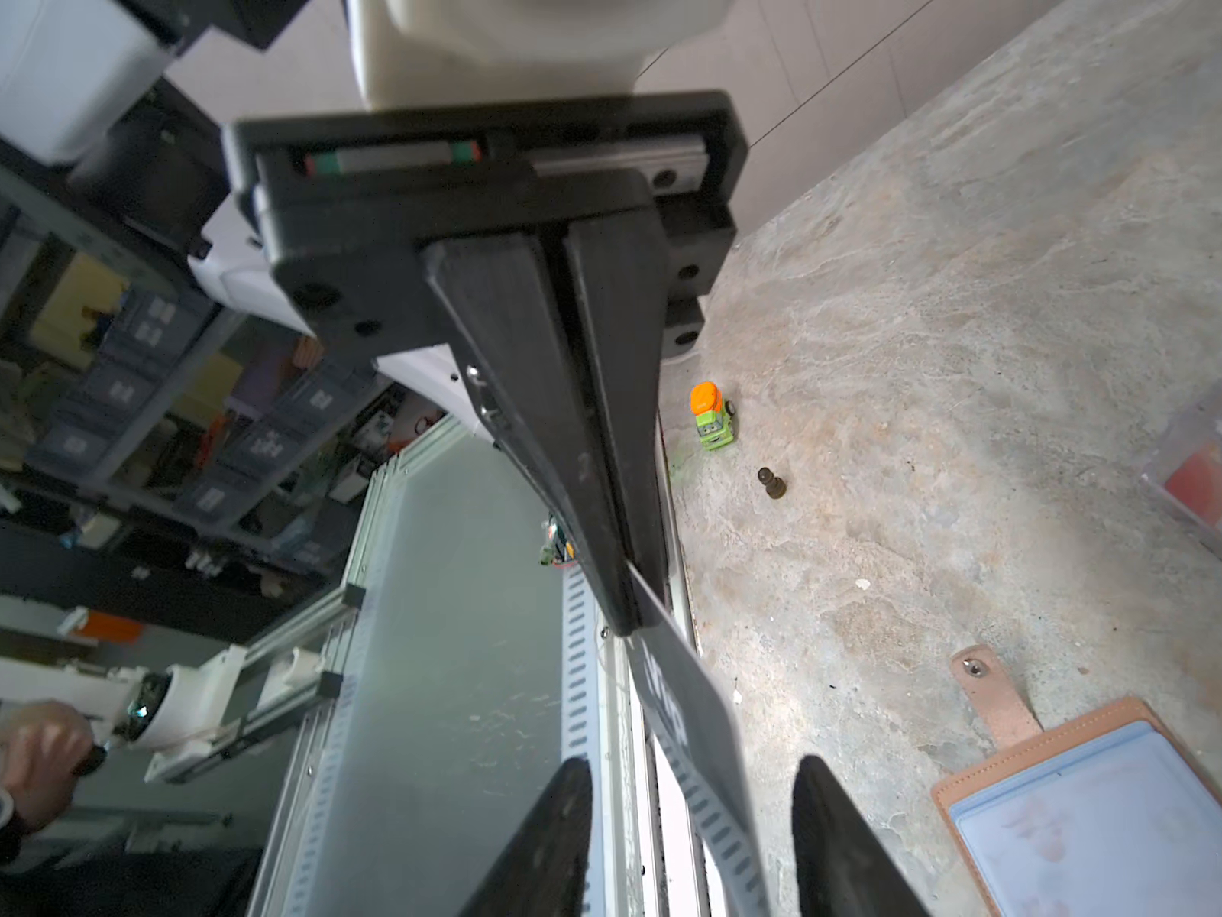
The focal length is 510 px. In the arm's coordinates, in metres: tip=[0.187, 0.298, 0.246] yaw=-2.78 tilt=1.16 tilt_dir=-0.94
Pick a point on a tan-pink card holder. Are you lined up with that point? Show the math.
Tan-pink card holder: pixel (1116, 818)
Spot straight below the gripper: (937, 846)
Offset right in the picture ≈ 0.079 m
Offset up in the picture ≈ 0.008 m
Picture right, in the arm's axes = (cos(yaw), sin(yaw)) = (cos(-2.78), sin(-2.78)) = (-0.935, -0.354)
Picture up, in the arm's axes = (-sin(yaw), cos(yaw)) = (0.354, -0.935)
Move = offset right × picture right + offset up × picture up = 0.079 × (-0.935, -0.354) + 0.008 × (0.354, -0.935) = (-0.071, -0.035) m
New position = tip + move = (0.187, 0.298) + (-0.071, -0.035) = (0.116, 0.263) m
Length of the move = √((-0.071)² + (-0.035)²) = 0.079 m
Lined up (within 0.02 m)? 0.079 ≥ 0.02, so no
